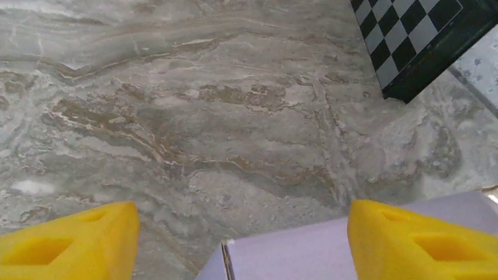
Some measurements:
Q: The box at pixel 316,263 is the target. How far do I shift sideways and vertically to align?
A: Approximately 39 millimetres to the right and 75 millimetres down.
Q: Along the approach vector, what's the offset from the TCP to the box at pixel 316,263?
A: Roughly 44 millimetres ahead of the tips.
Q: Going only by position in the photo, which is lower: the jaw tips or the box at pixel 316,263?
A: In the photo, the box at pixel 316,263 appears lower than the jaw tips.
